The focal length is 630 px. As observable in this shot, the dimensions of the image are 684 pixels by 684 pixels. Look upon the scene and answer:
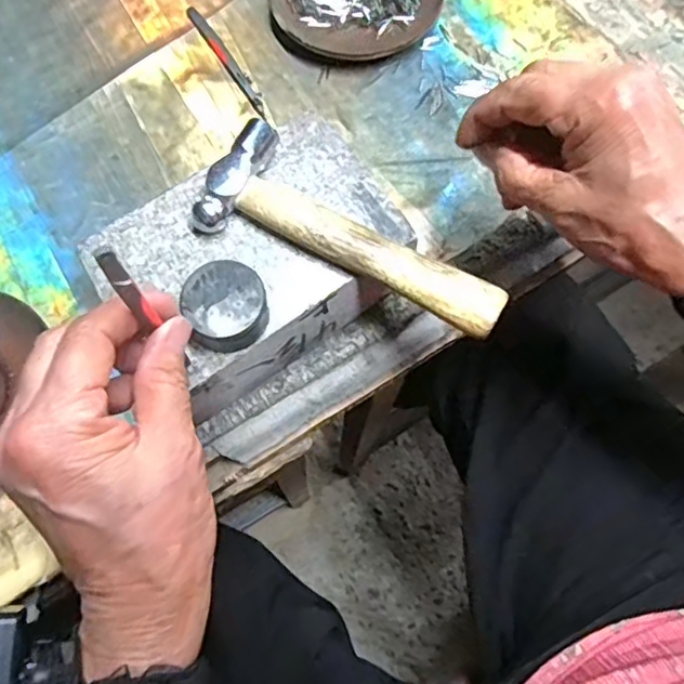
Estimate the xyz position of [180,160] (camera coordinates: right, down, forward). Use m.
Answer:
(-0.103, -0.115, 0.391)

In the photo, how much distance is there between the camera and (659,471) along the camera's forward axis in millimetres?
398

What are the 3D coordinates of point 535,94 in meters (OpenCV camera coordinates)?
(0.077, -0.099, 0.254)

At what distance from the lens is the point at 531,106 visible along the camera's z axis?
258 mm

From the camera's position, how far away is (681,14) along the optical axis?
0.43 meters

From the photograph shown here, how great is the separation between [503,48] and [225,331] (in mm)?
293

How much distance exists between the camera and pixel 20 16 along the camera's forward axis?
42.7cm

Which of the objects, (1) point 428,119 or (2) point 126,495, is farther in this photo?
(1) point 428,119

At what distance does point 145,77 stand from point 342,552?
2.114 feet

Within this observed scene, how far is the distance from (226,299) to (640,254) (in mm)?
169

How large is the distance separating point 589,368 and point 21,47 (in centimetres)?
44.4

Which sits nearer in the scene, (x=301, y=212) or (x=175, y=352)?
(x=175, y=352)

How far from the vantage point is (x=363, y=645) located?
814 mm

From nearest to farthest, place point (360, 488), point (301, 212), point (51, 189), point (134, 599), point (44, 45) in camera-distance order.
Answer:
point (134, 599) < point (301, 212) < point (51, 189) < point (44, 45) < point (360, 488)

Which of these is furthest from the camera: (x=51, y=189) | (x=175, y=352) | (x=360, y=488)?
(x=360, y=488)

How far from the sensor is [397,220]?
31.2 centimetres

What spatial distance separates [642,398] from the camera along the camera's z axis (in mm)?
422

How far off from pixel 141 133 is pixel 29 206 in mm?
84

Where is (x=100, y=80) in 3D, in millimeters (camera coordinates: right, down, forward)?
(-164, -177, 409)

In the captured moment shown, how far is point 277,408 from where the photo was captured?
34.2 centimetres

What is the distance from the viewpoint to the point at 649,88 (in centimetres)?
24.2

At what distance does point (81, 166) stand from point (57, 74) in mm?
80

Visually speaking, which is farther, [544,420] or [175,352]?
[544,420]
